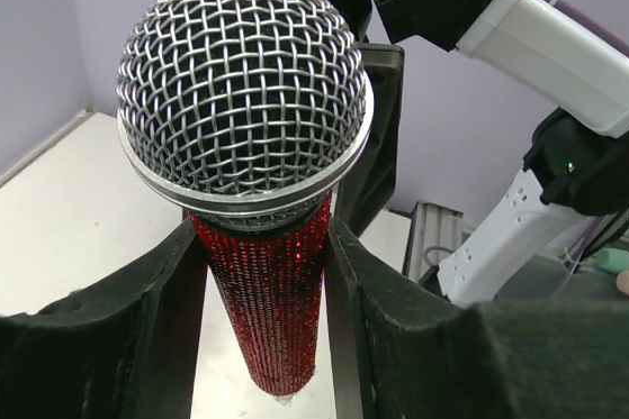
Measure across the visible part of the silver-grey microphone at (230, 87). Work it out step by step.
Physical size ≈ 4.8 cm
Opposite edges: (140, 20), (345, 173)
Apparent size = √((345 − 140)² + (173 − 20)²) = 256 px
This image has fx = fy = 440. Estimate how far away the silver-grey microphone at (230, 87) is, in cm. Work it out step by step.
Distance from the camera = focal length × physical size ÷ apparent size = 440 × 4.8 ÷ 256 = 8.2 cm
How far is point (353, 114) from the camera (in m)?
0.086
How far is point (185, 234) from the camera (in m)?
0.125
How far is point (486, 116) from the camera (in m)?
0.743
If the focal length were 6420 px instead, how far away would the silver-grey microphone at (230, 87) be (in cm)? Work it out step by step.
Distance from the camera = focal length × physical size ÷ apparent size = 6420 × 4.8 ÷ 256 = 120.4 cm
